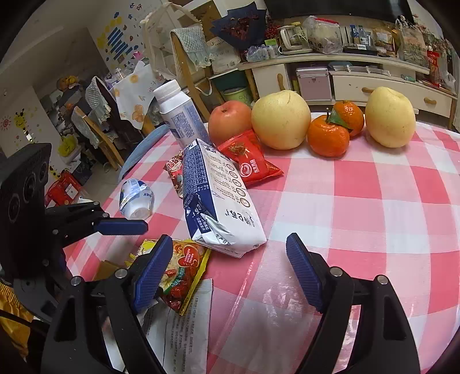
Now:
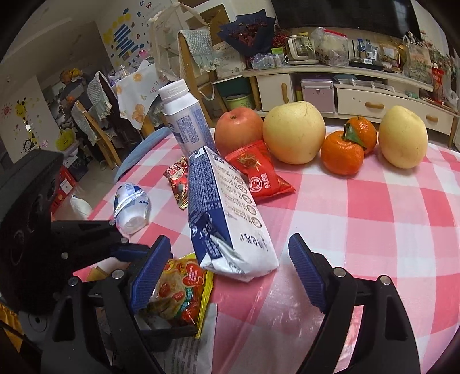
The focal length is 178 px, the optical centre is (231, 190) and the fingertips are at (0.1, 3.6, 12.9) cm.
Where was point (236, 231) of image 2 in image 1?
[222, 208]
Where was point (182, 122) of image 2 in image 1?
[177, 118]
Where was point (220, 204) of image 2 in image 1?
[208, 186]
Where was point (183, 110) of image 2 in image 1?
[177, 108]
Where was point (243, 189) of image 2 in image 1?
[233, 175]
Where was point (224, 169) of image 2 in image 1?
[215, 158]
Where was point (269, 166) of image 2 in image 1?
[258, 153]
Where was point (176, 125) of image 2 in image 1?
[171, 122]
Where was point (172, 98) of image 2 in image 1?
[166, 98]
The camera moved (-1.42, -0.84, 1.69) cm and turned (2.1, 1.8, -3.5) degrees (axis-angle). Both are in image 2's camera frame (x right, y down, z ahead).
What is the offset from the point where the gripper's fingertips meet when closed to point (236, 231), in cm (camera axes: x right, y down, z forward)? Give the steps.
Same point in image 1: (222, 208)
Lens distortion: small
Without the rotation = (222, 208) rotated by (-2.1, -1.8, 3.5) degrees = (215, 214)
Shift in x = 215 − 236 = -21 px
Pixels from centre = 215 − 231 = -16 px
Depth = (focal length × move right − pixels from centre × move ahead) ÷ shift = (178 × (-1.42) − (-16) × 1.69) ÷ (-21) = (-252.76 − (-27.04)) ÷ (-21) = -225.72 ÷ (-21) = 10.7 cm
Right of the camera = (x − centre x) × depth ÷ focal length = (236 − 231) × 10.7 ÷ 178 = 0.3 cm
Down from the camera = (y − centre y) × depth ÷ focal length = (231 − 190) × 10.7 ÷ 178 = 2.5 cm
Offset = (right, down, depth) − fingertips = (0.3, 2.5, 10.7) − (0.1, 3.6, 12.9) = (0.2, -1.1, -2.2) cm
Between the fingers? maybe
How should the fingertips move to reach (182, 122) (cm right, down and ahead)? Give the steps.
Same point in image 1: (177, 118)
Lens distortion: small
Without the rotation = (177, 118) rotated by (-2.1, -1.8, 3.5) degrees = (176, 122)
Shift in x = 176 − 182 = -6 px, too small to triangulate
Estimated depth ≈ 21.7 cm
Right of the camera ≈ -6.5 cm
Down from the camera ≈ -9.1 cm
Offset = (right, down, depth) − fingertips = (-6.5, -9.1, 21.7) − (0.1, 3.6, 12.9) = (-6.6, -12.7, 8.8) cm
Between the fingers? no
